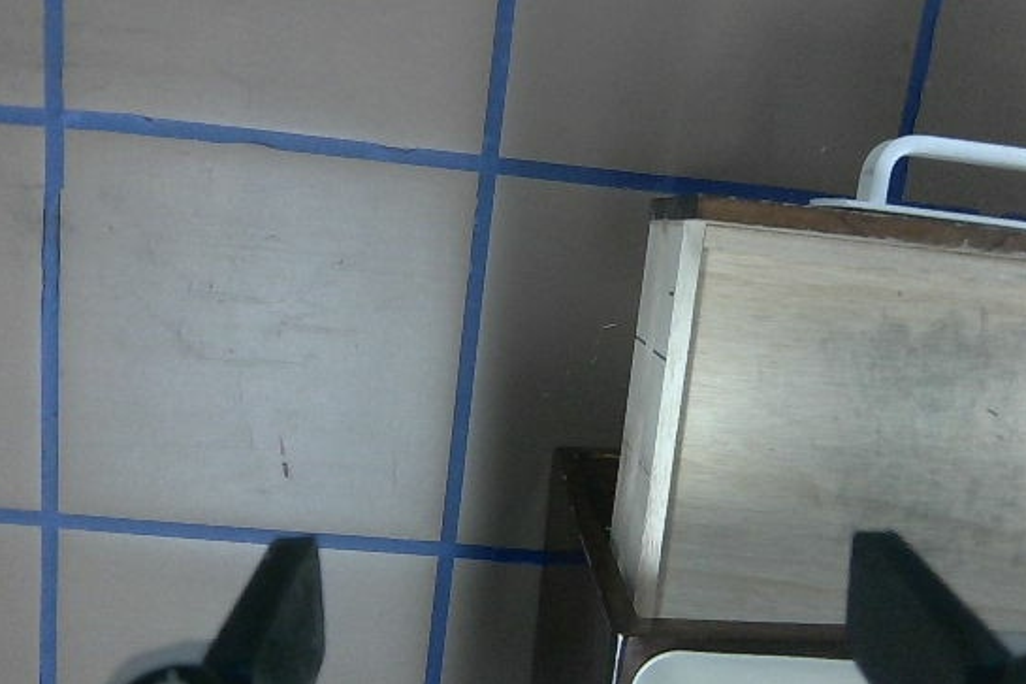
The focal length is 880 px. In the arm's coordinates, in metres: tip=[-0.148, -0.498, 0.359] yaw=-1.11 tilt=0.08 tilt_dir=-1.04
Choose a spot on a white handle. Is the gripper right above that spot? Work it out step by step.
White handle: pixel (913, 146)
Spot straight below the gripper: (504, 271)
Gap right in the picture ≈ 0.162 m
Gap up in the picture ≈ 0.068 m
Picture right, in the arm's axes = (cos(yaw), sin(yaw)) = (cos(-1.11), sin(-1.11)) = (0.445, -0.896)
Picture up, in the arm's axes = (-sin(yaw), cos(yaw)) = (0.896, 0.445)
Move = gap right × picture right + gap up × picture up = 0.162 × (0.445, -0.896) + 0.068 × (0.896, 0.445) = (0.133, -0.115) m
New position = tip + move = (-0.148, -0.498) + (0.133, -0.115) = (-0.015, -0.613) m
Length of the move = √(0.133² + (-0.115)²) = 0.176 m
Lined up (within 0.02 m)? 0.176 ≥ 0.02, so no
